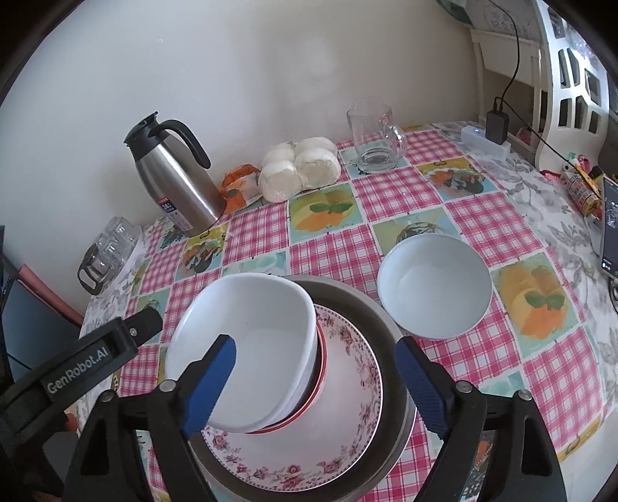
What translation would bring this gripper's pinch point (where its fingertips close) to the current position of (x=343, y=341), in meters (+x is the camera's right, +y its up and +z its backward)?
(0.027, -0.026, -0.077)

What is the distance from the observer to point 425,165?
0.371 metres

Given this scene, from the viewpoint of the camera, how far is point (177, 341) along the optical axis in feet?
0.498

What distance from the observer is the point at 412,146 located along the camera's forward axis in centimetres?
41.9

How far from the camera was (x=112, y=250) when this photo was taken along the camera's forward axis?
482 mm

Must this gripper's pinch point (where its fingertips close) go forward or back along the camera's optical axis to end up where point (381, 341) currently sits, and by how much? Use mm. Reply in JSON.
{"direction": "forward", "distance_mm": 54}

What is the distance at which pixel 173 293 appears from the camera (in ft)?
1.271

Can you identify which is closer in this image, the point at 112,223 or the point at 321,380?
the point at 321,380

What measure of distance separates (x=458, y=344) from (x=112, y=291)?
0.771 m

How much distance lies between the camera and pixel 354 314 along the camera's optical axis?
208 mm

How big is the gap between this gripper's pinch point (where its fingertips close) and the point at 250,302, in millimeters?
78

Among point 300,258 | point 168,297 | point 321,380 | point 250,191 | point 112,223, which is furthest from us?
point 112,223

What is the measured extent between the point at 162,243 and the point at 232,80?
1.411 feet

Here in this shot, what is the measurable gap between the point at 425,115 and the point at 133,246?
89.0 cm

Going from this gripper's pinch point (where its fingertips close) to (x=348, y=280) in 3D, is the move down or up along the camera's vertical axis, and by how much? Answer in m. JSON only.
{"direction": "up", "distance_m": 0.026}

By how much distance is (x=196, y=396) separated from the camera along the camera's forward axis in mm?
68

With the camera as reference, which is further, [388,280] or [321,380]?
[388,280]

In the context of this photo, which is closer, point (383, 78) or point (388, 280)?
point (388, 280)

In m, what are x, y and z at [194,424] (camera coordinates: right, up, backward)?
(-0.040, -0.052, -0.061)

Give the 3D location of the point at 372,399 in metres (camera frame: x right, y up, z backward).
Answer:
(0.047, -0.099, -0.164)

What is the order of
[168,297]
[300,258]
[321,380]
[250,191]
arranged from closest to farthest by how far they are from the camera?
[321,380]
[300,258]
[168,297]
[250,191]

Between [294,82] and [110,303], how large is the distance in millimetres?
721

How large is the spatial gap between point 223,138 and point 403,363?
0.607 m

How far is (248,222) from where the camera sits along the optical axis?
42.0 cm

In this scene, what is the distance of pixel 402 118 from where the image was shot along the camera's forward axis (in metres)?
0.484

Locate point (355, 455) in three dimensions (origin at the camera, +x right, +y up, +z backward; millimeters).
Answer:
(31, -134, -135)

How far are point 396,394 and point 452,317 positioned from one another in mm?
96
